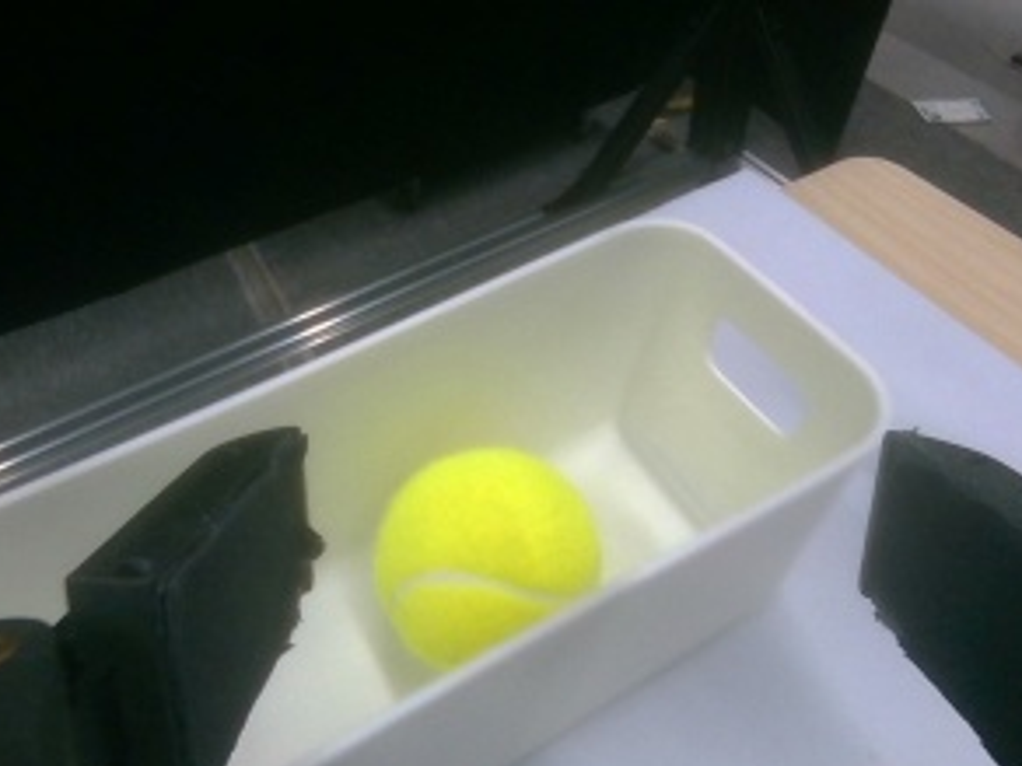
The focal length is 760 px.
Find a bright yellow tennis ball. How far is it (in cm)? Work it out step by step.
Location: (488, 540)
Edges: (383, 597), (576, 492)
Size in pixels = sqrt((576 - 383)**2 + (597 - 492)**2) = 220 px
Actual size ~ 6.3 cm
Distance = focal length * actual size / size in pixels = 760 * 6.3 / 220 = 21.8 cm
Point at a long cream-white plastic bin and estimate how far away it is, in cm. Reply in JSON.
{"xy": [628, 358], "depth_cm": 26.5}
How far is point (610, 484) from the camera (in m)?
0.282
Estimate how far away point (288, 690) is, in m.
0.242
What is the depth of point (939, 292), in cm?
36.8
